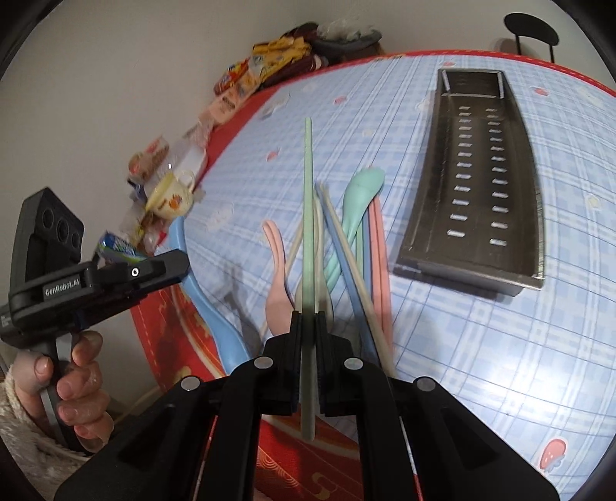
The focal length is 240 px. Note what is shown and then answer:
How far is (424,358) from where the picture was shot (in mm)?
137

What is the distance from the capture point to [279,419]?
16.7cm

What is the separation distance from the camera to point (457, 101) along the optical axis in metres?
0.212

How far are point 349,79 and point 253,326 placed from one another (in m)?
0.487

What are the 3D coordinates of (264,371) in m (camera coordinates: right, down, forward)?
(-0.015, 0.040, 0.074)

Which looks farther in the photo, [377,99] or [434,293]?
[377,99]

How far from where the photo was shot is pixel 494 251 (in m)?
0.136

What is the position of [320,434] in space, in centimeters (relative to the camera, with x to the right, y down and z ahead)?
(1.0, 13.7, 14.5)

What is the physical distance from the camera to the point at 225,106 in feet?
2.249

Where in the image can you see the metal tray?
(535,246)

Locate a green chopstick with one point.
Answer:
(308, 216)

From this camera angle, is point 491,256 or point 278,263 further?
point 278,263

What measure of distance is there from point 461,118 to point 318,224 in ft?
0.712

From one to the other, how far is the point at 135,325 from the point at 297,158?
48.2 centimetres

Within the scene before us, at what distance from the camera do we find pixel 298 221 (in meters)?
0.262

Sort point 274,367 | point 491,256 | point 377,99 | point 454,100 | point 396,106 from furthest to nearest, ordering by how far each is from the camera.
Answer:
point 377,99
point 396,106
point 454,100
point 491,256
point 274,367

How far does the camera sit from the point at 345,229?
210 millimetres

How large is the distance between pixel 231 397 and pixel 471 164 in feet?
0.820

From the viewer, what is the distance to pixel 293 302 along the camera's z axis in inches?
8.31
